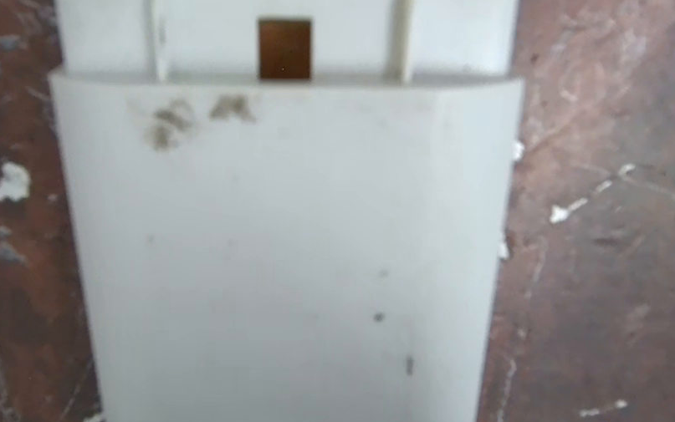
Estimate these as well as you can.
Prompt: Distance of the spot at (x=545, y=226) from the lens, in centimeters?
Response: 8.8 centimeters

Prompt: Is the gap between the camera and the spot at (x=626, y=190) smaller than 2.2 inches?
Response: Nope

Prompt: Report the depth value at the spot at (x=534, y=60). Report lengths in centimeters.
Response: 7.7 centimeters

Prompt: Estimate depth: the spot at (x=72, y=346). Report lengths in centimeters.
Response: 9.2 centimeters

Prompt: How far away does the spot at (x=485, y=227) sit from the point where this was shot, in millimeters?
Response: 70 millimeters

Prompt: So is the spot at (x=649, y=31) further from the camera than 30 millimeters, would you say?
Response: Yep

